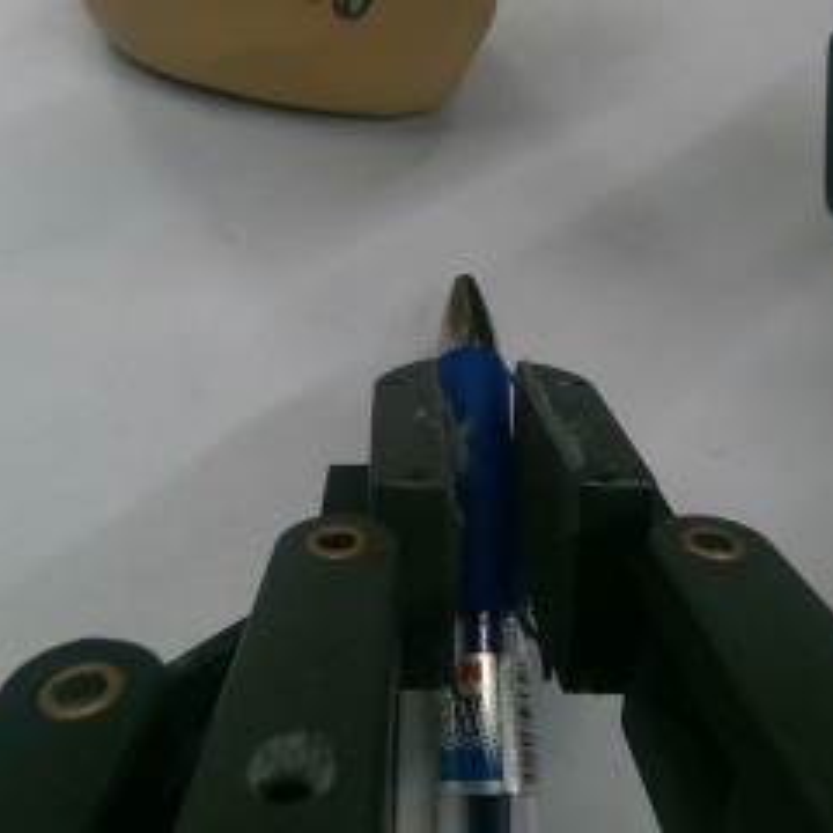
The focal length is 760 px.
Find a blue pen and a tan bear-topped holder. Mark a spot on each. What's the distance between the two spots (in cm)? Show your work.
Blue pen: pixel (487, 754), depth: about 7.8 cm
Tan bear-topped holder: pixel (334, 57), depth: about 13.4 cm
Gap in the image plane: about 10.1 cm
Depth gap = 13.4 - 7.8 = 5.6 cm
Straight-line distance = sqrt(gap in the image plane^2 + depth gap^2) = sqrt(10.1^2 + 5.6^2) = 11.5 cm
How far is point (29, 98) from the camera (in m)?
0.139
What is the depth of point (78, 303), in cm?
11.9
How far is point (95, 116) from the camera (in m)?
0.140
